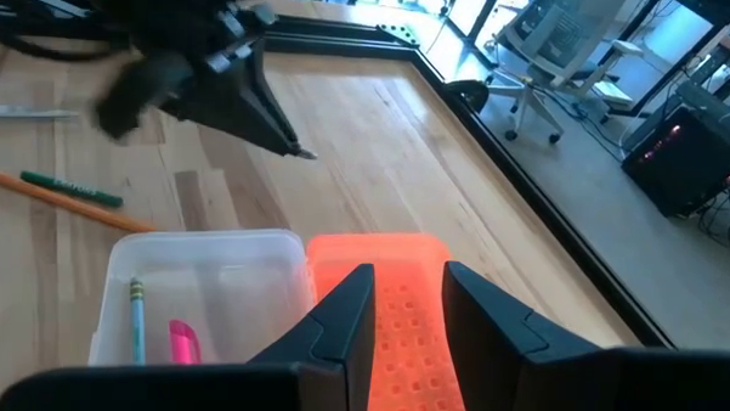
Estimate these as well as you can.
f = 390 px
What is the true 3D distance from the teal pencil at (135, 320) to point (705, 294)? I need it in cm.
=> 259.3 cm
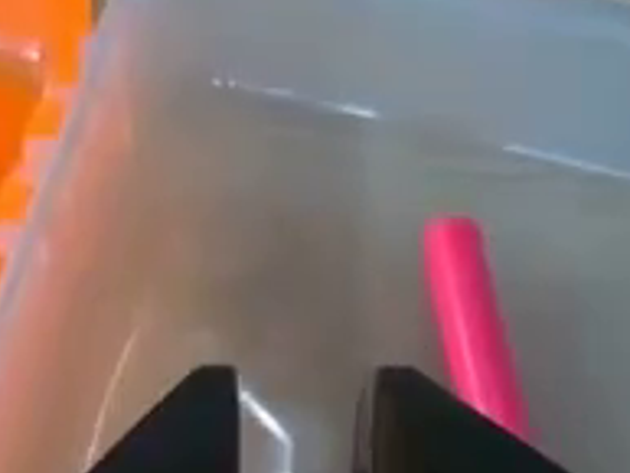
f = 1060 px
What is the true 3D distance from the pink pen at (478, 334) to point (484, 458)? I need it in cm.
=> 7.2 cm
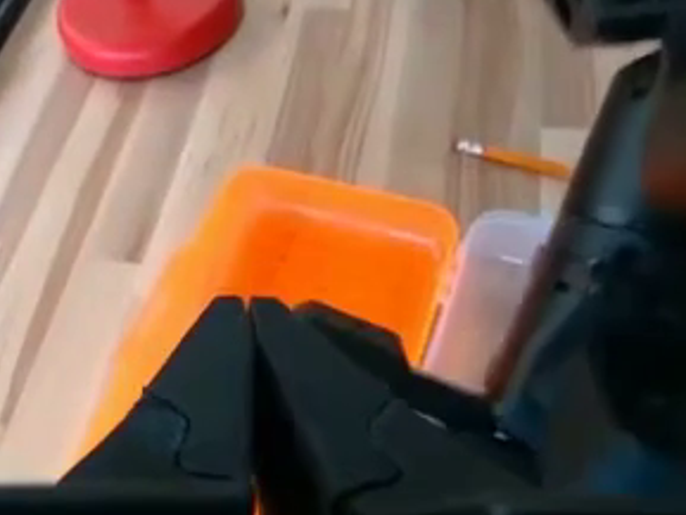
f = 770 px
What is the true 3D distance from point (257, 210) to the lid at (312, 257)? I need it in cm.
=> 4.9 cm
